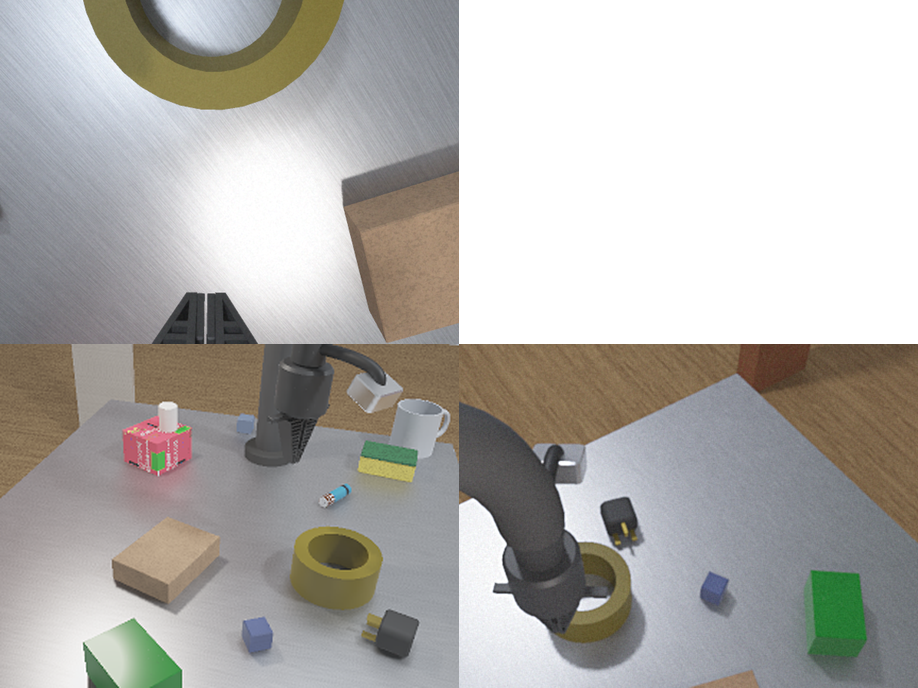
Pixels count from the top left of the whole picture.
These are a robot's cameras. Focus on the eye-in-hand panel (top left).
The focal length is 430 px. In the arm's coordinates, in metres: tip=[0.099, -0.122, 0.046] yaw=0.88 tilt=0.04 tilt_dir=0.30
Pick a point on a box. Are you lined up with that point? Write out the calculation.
Box: pixel (449, 247)
Going straight down, the gripper lands at: (201, 162)
Error right in the picture ≈ 0.143 m
Error up in the picture ≈ -0.039 m
Picture right, in the arm's axes = (cos(yaw), sin(yaw)) = (cos(0.88), sin(0.88)) = (0.637, 0.771)
Picture up, in the arm's axes = (-sin(yaw), cos(yaw)) = (-0.771, 0.637)
Move = error right * picture right + error up * picture up = 0.143 * (0.637, 0.771) + (-0.039) * (-0.771, 0.637) = (0.121, 0.085) m
Target = tip + move = (0.099, -0.122) + (0.121, 0.085) = (0.220, -0.037) m
Distance to move = sqrt(0.121^2 + 0.085^2) = 0.148 m
Lined up (within 0.02 m)? 0.148 >= 0.02, so no
